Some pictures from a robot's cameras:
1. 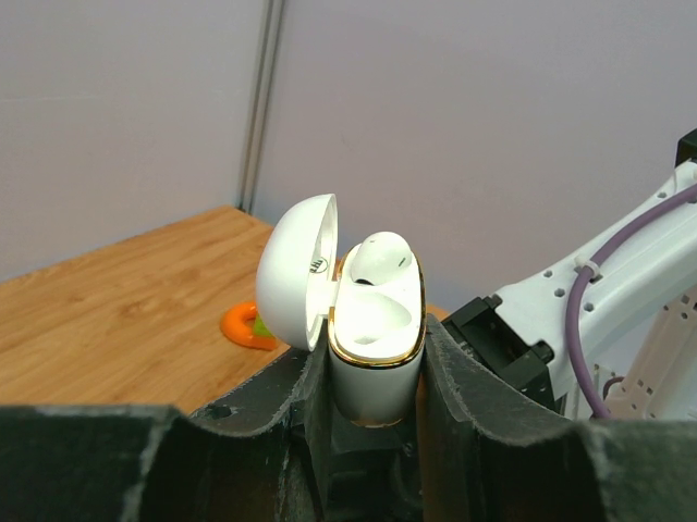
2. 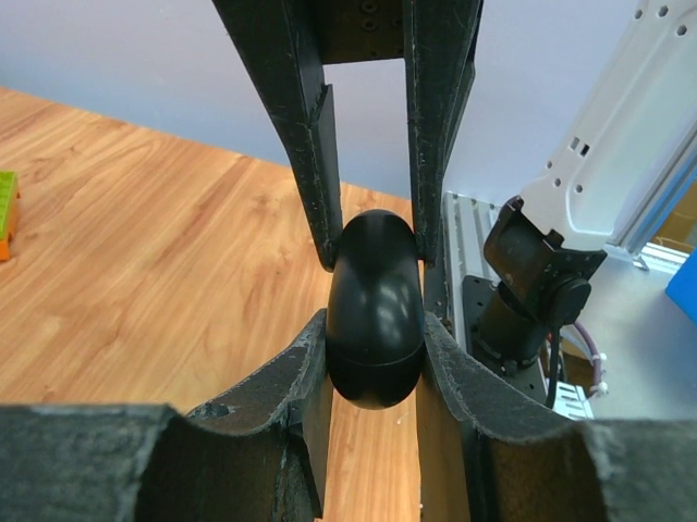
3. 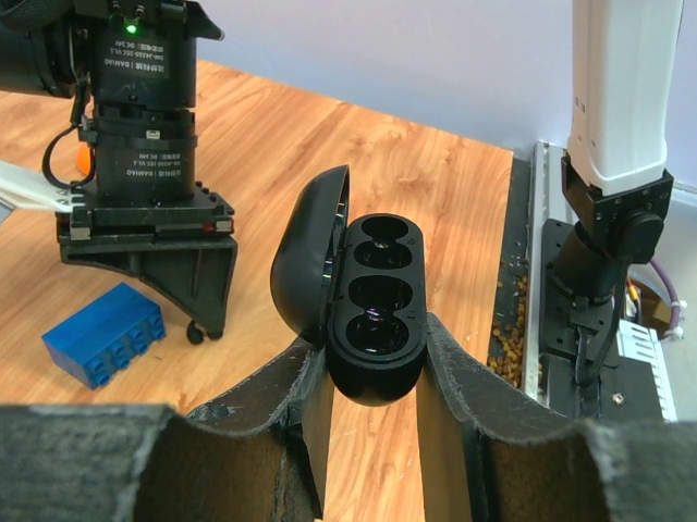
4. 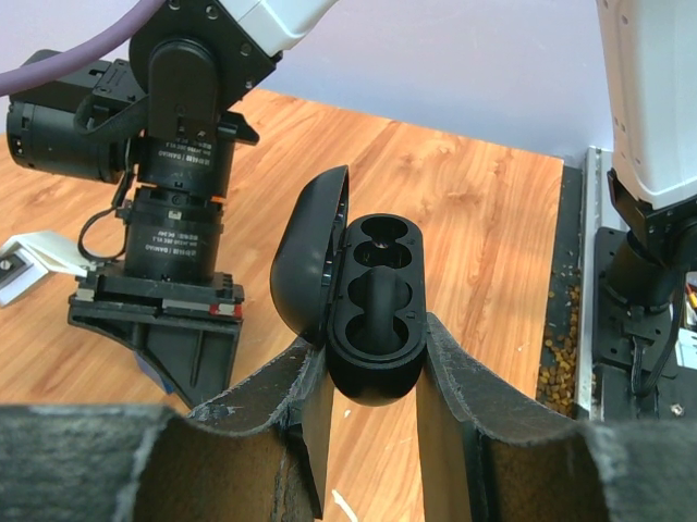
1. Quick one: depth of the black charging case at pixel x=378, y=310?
11.2 centimeters
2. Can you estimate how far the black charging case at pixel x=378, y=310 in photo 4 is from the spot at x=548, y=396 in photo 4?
34.2 centimeters
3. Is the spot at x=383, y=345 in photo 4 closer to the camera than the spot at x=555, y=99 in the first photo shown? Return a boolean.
True
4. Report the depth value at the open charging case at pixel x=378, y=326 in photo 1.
10.6 centimeters
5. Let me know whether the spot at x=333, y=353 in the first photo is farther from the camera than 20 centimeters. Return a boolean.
False
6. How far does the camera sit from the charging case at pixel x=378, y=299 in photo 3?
12.0 centimeters
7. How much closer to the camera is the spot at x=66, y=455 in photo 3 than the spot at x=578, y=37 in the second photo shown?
53.2 centimeters
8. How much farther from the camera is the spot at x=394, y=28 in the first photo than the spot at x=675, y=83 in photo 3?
19.3 centimeters
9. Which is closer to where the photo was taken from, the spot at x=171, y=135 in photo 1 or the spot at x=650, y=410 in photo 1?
The spot at x=650, y=410 in photo 1
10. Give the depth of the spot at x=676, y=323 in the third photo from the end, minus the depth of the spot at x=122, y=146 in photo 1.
-16.2 centimeters
